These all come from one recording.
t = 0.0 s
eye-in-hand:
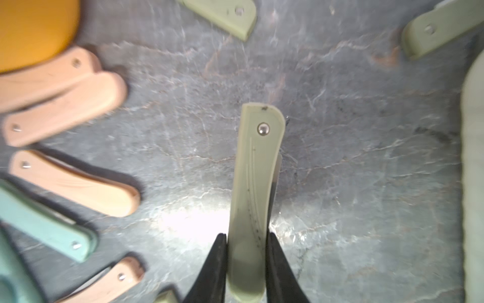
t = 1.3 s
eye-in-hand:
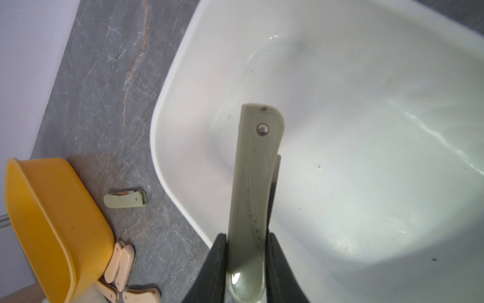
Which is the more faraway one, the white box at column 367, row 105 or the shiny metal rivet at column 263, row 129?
The white box is farther.
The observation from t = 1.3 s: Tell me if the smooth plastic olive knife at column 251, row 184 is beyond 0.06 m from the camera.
yes
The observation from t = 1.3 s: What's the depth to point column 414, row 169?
It's about 0.119 m away.
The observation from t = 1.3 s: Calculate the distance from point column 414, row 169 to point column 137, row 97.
~0.296 m
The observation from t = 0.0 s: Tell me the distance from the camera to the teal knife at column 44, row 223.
Roughly 0.132 m from the viewpoint.
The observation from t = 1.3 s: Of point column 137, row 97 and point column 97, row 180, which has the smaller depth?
Point column 137, row 97 is nearer the lens.
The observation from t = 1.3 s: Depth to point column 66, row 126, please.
Maybe 0.320 m.
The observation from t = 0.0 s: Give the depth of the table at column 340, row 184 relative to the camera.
Maybe 0.123 m.
